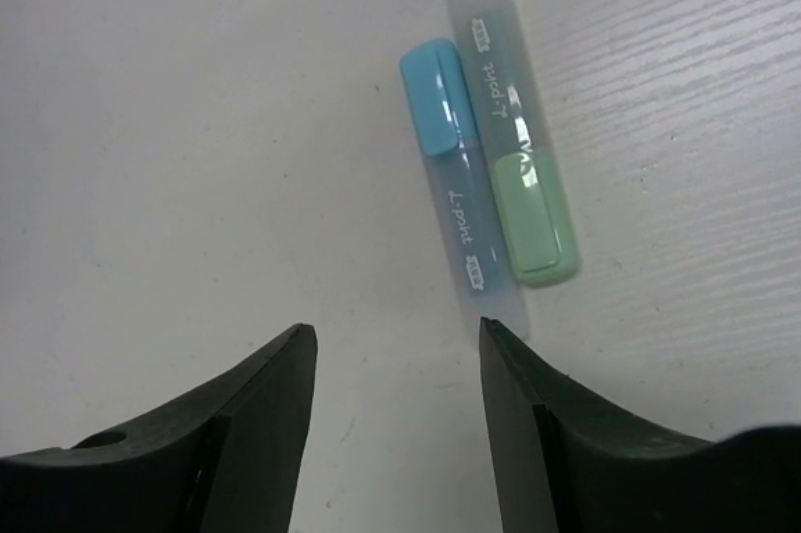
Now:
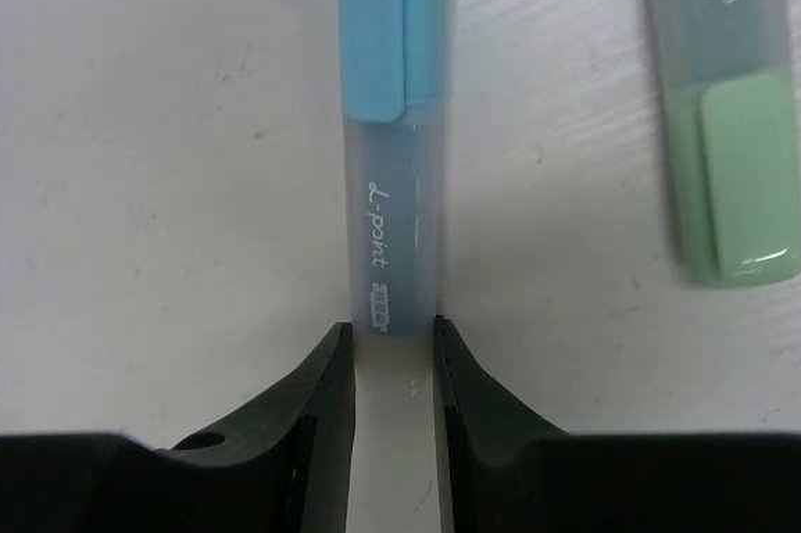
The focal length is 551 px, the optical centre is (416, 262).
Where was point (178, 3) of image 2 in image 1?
[260, 98]
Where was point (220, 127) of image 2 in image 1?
[268, 167]
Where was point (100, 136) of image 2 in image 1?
[205, 168]
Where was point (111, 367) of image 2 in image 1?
[177, 315]
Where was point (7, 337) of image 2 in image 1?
[122, 291]
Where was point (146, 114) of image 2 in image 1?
[231, 157]
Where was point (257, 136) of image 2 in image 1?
[286, 174]
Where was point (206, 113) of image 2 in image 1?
[262, 159]
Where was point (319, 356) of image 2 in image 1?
on the gripper
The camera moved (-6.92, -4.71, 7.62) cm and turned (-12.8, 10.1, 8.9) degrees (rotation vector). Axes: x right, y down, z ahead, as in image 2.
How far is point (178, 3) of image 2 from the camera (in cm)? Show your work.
In image 1: (260, 98)
Lens distortion: small
Corrected for the turn = (260, 98) rotated by (12.8, -10.1, -8.9) degrees = (87, -27)
Shift in x = 87 - 178 = -91 px
Pixels from centre = 87 - 416 = -329 px
Depth = (focal length × move right - pixels from centre × move ahead) / shift = (551 × (-6.92) - (-329) × 7.62) / (-91) = (-3812.92 - (-2506.98)) / (-91) = -1305.94 / (-91) = 14.4 cm
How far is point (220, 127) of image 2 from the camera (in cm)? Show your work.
In image 1: (268, 167)
Lens distortion: small
Corrected for the turn = (268, 167) rotated by (12.8, -10.1, -8.9) degrees = (118, 57)
Shift in x = 118 - 220 = -102 px
Pixels from centre = 118 - 416 = -298 px
Depth = (focal length × move right - pixels from centre × move ahead) / shift = (551 × (-6.92) - (-298) × 7.62) / (-102) = (-3812.92 - (-2270.76)) / (-102) = -1542.16 / (-102) = 15.1 cm
